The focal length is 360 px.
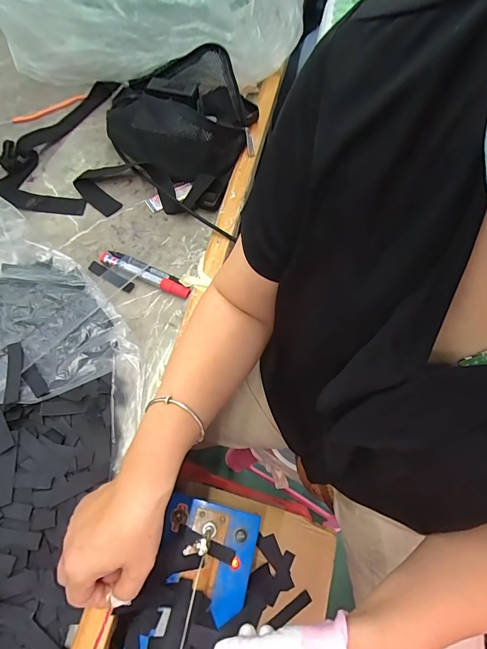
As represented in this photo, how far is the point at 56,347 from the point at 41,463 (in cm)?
13.1

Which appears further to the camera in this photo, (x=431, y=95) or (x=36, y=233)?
(x=36, y=233)

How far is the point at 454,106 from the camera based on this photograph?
0.560 ft

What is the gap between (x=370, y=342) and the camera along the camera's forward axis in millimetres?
241

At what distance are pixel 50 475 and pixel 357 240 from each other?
377mm

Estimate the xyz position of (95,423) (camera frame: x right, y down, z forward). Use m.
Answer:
(-0.166, 0.111, 0.405)

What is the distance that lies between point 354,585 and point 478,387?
49.3 centimetres

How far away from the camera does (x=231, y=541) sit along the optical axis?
424 millimetres

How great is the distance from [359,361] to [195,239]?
0.345 m

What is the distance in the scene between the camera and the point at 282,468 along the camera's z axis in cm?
65.4

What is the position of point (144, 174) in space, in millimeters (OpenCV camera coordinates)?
(-156, -236, 566)

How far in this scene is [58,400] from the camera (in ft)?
1.335

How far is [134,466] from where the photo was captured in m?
0.312

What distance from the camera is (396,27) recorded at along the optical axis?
17.7 cm

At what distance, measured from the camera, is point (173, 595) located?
1.287 feet

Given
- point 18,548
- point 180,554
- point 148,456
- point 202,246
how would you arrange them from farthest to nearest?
point 202,246 > point 180,554 > point 18,548 > point 148,456

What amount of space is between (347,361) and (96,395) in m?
0.294

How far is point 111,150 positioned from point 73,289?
0.276 meters

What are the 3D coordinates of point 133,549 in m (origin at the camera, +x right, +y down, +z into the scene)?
(-0.089, 0.182, 0.291)

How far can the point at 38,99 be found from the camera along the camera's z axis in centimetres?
66.3

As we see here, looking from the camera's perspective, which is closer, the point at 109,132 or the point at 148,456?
the point at 148,456

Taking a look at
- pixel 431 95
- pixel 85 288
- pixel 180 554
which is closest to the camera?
pixel 431 95

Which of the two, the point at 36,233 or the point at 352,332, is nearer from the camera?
the point at 352,332
